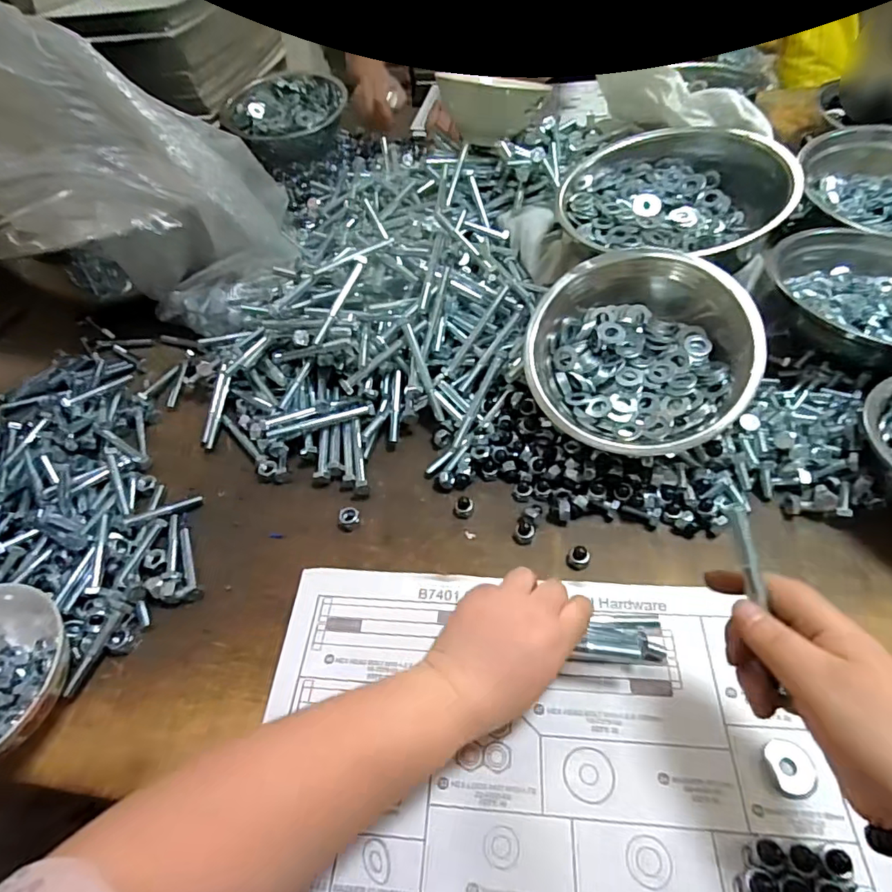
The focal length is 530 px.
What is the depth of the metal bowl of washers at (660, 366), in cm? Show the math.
Endpoints: (522, 355), (768, 355)
True size ≈ 22.1 cm
Size in the image = 768 - 522 = 246 px
Depth = focal length · true size / size in the image = 530 · 22.1 / 246 = 47.6 cm
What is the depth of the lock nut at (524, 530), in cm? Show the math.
Endpoints: (524, 515), (524, 545)
True size ≈ 2.6 cm
Size in the image = 545 - 515 = 30 px
Depth = focal length · true size / size in the image = 530 · 2.6 / 30 = 45.9 cm
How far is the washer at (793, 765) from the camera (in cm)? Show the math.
Endpoints: (776, 738), (803, 799)
True size ≈ 4.1 cm
Size in the image = √((803 - 776)² + (799 - 738)²) = 67 px
Depth = focal length · true size / size in the image = 530 · 4.1 / 67 = 32.4 cm
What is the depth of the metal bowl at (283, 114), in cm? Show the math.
Endpoints: (220, 116), (342, 116)
True size ≈ 21.7 cm
Size in the image = 342 - 220 = 122 px
Depth = focal length · true size / size in the image = 530 · 21.7 / 122 = 94.3 cm
